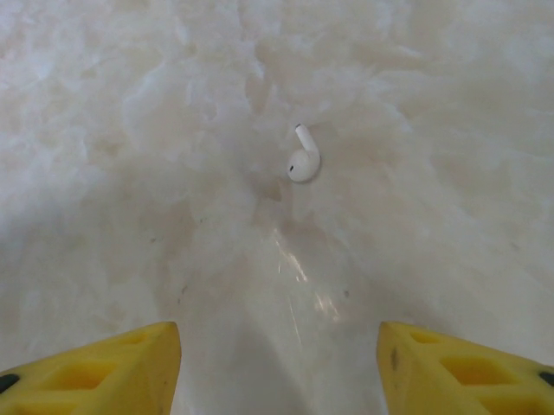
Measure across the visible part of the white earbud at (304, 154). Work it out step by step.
Actual size ≈ 1.3 cm
Edge pixels: (294, 152), (319, 157)
Apparent size = √((319 − 294)² + (157 − 152)²) = 25 px
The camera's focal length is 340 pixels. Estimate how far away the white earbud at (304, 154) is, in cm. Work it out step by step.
Distance = focal length × actual size / apparent size = 340 × 1.3 / 25 = 17.7 cm
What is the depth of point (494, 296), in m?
0.139
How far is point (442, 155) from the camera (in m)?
0.164
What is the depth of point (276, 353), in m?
0.151
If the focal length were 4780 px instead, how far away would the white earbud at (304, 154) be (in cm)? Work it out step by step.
Distance = focal length × actual size / apparent size = 4780 × 1.3 / 25 = 248.6 cm
